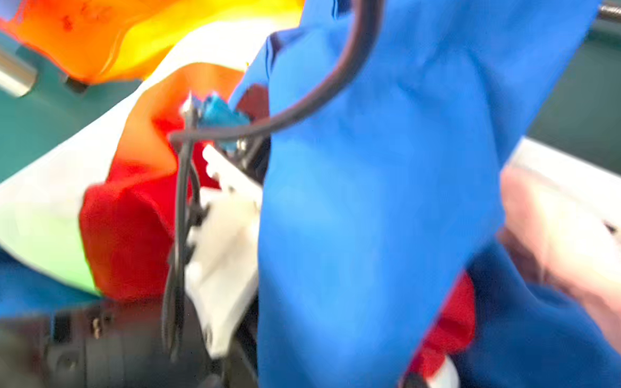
If I'm looking through this camera, how far away is the spot at 439,386?
=> Estimated at 0.133m.
Tell me how far into the scene the spot at 39,92 sits, measured from the camera.
=> Around 0.484m.
How far is the spot at 439,386 located from the spot at 39,92?
=> Roughly 0.583m.
I need to know which of the spot at 195,374 and the spot at 106,17 is farther from the camera.
=> the spot at 106,17
What's the camera depth reading for the spot at 243,7?
=> Somewhere near 0.209m.
